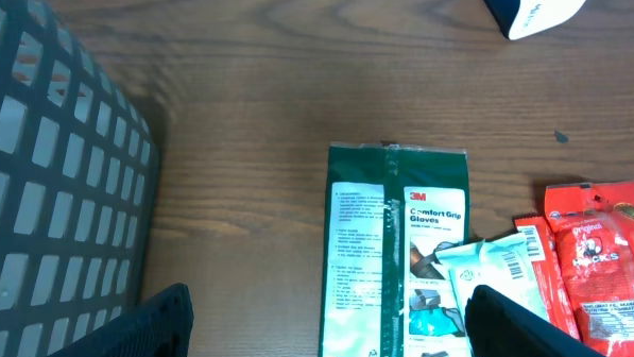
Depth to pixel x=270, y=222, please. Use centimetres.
Pixel x=270, y=222 sits about 34.1 cm away.
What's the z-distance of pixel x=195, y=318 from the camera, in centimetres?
The camera is 31.9 cm from pixel x=195, y=318.
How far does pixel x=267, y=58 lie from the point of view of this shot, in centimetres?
Somewhere near 39.3 cm.
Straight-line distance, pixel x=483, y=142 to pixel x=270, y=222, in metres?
Roughly 0.234 m.
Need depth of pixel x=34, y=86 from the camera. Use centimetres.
Somewhere near 18.0 cm.
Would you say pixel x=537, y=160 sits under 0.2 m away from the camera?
No
